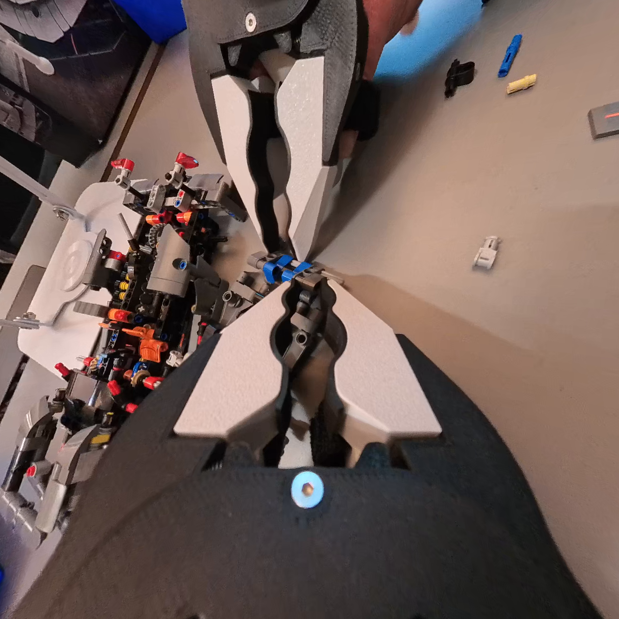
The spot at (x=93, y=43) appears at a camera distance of thirty-four centimetres.
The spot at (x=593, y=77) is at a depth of thirteen centimetres.
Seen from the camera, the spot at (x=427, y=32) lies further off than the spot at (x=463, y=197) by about four centimetres.
